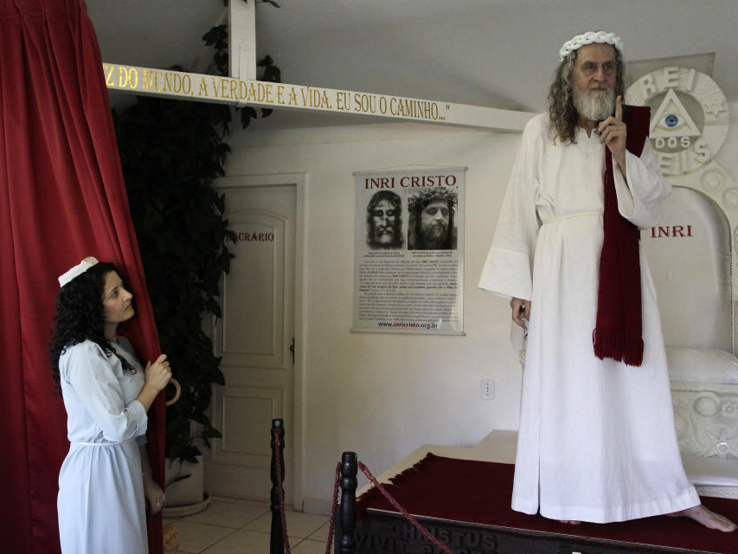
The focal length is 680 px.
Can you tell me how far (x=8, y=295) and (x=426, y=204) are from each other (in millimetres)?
2534

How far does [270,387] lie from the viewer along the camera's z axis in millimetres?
4769

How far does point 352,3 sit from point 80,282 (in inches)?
86.7

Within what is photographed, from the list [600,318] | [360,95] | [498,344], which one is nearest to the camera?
[600,318]

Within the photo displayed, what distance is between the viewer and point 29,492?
2439 mm

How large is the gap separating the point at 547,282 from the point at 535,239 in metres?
0.24

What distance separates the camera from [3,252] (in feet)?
8.06

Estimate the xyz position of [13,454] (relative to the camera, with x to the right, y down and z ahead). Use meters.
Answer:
(-1.25, 0.62, 2.42)

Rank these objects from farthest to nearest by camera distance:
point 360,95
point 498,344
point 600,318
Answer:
point 498,344 > point 360,95 > point 600,318

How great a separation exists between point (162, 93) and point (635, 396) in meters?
2.40

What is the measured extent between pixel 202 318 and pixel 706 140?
134 inches

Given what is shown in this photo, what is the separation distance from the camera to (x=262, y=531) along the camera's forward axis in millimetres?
4150

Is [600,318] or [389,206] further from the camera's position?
[389,206]

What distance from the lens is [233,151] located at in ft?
15.9

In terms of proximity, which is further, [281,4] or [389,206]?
[389,206]

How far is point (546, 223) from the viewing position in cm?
252

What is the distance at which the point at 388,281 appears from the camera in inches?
172

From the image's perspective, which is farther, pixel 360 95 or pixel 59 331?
pixel 360 95

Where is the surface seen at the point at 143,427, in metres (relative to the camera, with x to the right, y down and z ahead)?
(-0.75, 0.50, 2.28)

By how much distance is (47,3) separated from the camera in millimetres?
2408

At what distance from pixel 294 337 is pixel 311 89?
1879mm

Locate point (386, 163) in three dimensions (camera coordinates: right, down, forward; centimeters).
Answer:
(11, -74, 442)

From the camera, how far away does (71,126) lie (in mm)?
2434
